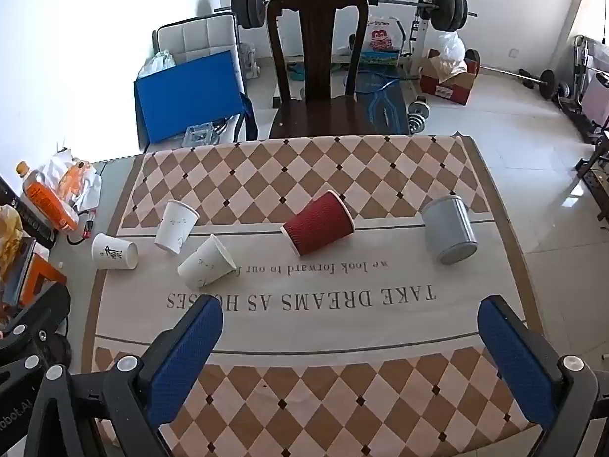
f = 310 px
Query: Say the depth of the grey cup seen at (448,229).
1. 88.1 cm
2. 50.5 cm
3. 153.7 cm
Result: 2
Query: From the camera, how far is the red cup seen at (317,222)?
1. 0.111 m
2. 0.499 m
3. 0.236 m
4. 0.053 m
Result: 2
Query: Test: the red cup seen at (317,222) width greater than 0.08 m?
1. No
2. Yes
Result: 2
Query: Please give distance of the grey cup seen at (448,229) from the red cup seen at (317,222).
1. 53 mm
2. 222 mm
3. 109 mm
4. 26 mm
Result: 2
